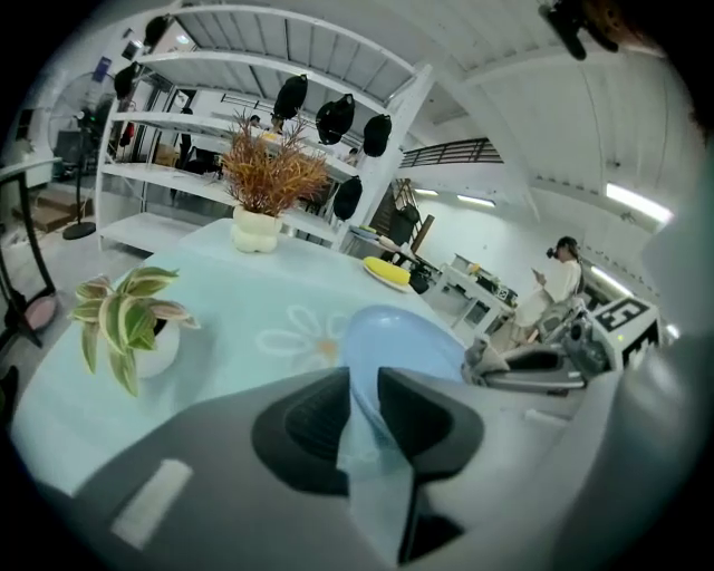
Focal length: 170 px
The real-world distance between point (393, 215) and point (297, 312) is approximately 158.3 cm.
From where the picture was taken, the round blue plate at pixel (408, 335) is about 29.3 cm away.
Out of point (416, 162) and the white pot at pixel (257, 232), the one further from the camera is point (416, 162).
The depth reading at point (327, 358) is 18.6 cm.
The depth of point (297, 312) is 22.9 cm.
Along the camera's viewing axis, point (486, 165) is 268.1 cm out.
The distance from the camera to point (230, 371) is 11.7 cm.
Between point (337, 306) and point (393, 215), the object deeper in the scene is point (393, 215).
